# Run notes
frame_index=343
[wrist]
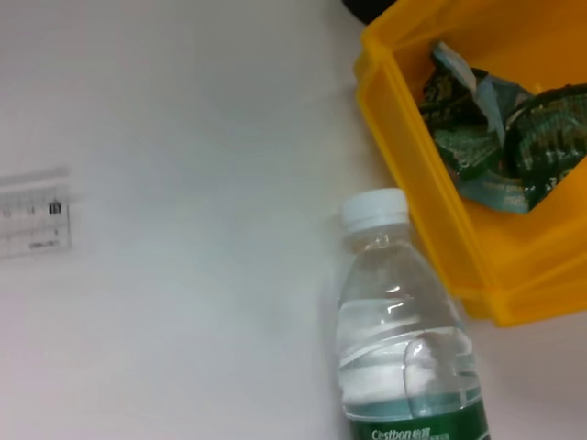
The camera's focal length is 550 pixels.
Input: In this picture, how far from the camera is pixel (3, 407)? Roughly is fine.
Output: 24 centimeters
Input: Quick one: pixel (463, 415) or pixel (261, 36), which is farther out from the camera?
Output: pixel (261, 36)
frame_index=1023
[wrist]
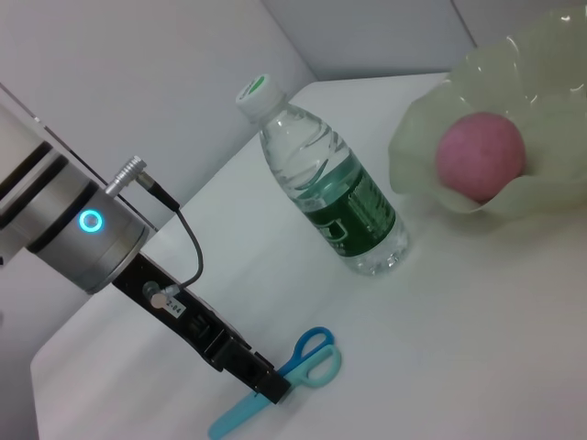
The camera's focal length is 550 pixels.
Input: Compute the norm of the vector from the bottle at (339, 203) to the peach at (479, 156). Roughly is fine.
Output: 10 centimeters
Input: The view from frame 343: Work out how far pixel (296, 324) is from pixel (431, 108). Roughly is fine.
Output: 13 centimeters
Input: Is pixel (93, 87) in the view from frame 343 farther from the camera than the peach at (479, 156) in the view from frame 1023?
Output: nope
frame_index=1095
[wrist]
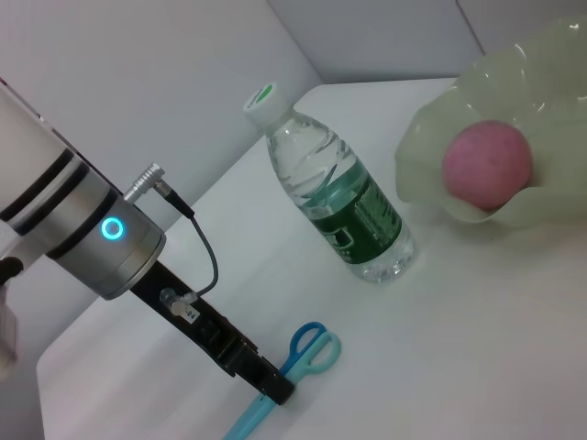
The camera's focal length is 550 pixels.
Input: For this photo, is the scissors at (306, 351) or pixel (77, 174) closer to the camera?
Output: pixel (77, 174)
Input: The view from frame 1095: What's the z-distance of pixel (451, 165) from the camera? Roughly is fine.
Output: 42 centimeters
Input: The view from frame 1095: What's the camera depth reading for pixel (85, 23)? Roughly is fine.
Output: 76 centimeters
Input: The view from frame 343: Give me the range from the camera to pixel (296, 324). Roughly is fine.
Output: 27 centimeters
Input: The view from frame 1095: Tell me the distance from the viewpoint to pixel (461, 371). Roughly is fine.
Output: 34 centimeters
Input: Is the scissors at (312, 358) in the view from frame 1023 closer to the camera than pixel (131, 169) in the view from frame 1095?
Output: yep
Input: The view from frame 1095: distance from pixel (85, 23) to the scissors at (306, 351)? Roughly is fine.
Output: 58 centimeters
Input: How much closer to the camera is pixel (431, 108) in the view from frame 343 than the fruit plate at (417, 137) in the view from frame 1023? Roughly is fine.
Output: 20 centimeters
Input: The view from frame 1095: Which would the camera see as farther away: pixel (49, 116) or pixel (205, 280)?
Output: pixel (49, 116)
